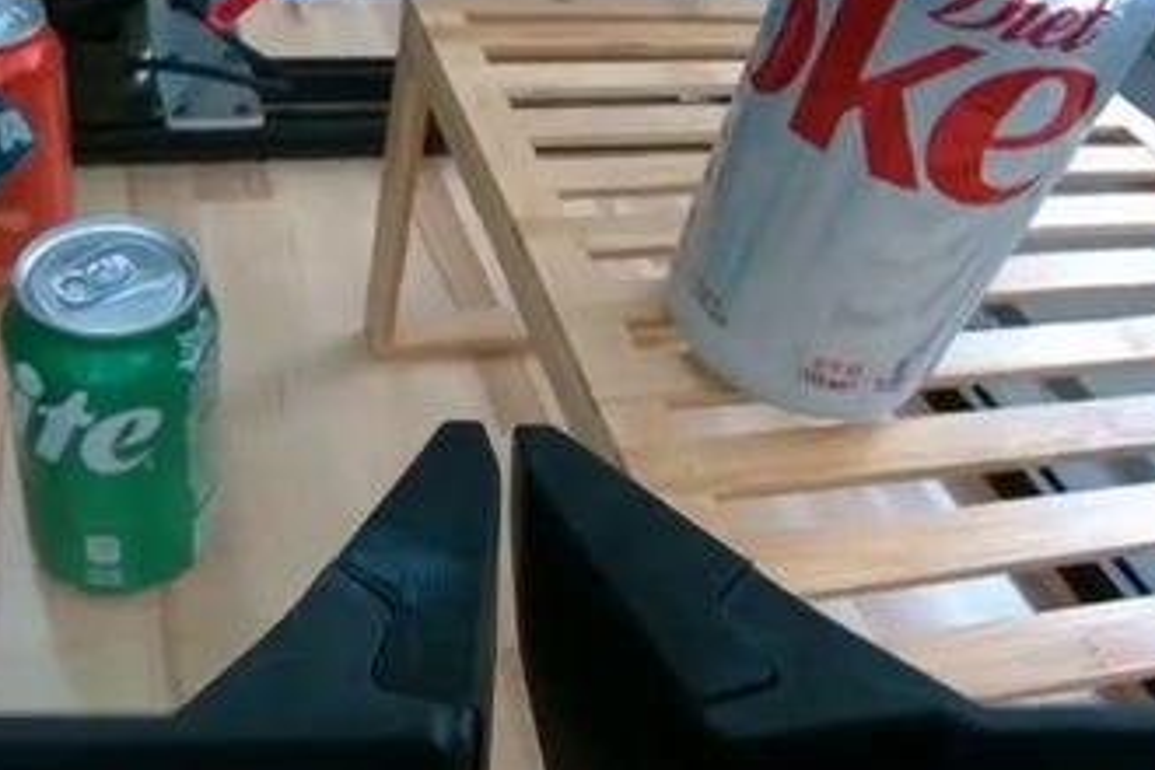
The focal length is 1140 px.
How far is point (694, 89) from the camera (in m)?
0.375
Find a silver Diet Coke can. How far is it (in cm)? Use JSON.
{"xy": [918, 106], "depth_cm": 19.7}
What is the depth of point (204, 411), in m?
0.353
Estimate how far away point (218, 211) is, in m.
0.564
